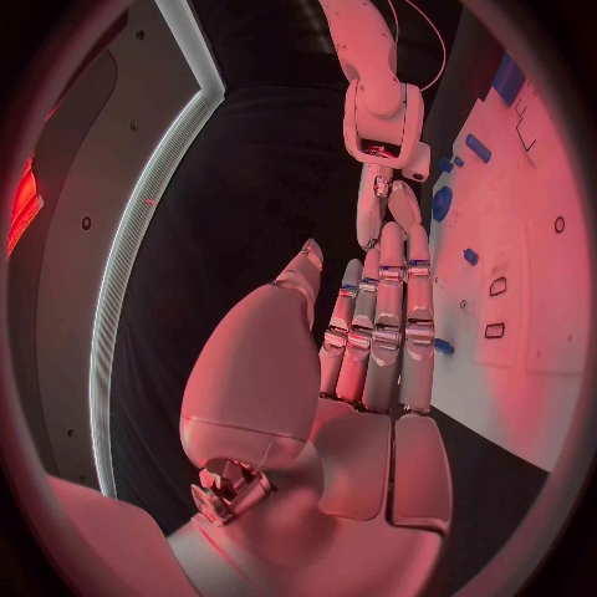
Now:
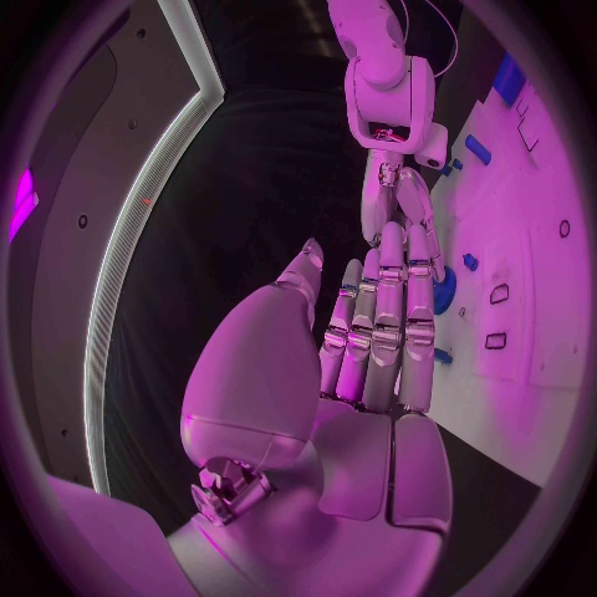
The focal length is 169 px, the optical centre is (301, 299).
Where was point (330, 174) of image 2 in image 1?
[331, 171]
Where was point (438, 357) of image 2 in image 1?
[440, 348]
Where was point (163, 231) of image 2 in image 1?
[165, 231]
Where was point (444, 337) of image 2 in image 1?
[446, 328]
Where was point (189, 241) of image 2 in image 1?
[192, 240]
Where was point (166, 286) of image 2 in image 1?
[169, 285]
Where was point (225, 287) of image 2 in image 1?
[229, 285]
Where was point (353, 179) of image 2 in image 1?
[355, 176]
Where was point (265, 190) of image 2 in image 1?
[267, 188]
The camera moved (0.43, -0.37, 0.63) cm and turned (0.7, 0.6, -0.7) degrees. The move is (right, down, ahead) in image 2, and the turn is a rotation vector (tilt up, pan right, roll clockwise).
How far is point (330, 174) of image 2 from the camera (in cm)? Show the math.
Same point in image 1: (331, 171)
Lens distortion: too large to triangulate
Depth by eye ≈ 63.8 cm
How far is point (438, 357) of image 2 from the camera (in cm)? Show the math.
Same point in image 1: (440, 348)
Lens distortion: too large to triangulate
Depth by eye ≈ 15.3 cm
